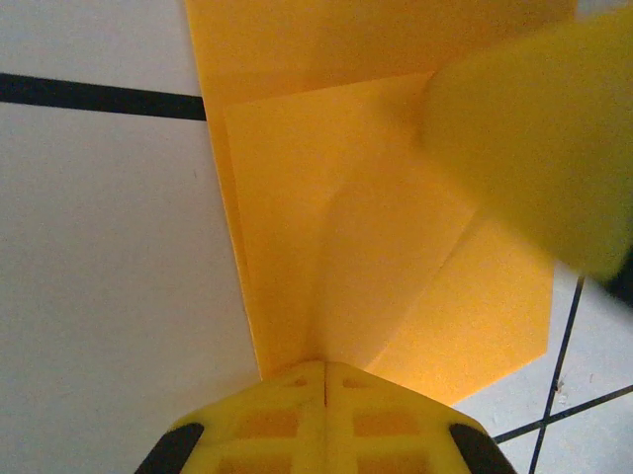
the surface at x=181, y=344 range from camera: 7.7 centimetres.
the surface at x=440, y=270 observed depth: 10.2 centimetres.
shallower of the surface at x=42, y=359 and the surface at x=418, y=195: The surface at x=42, y=359.
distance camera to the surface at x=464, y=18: 8.5 centimetres.
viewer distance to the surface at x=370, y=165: 8.4 centimetres.
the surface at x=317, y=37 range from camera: 7.2 centimetres.
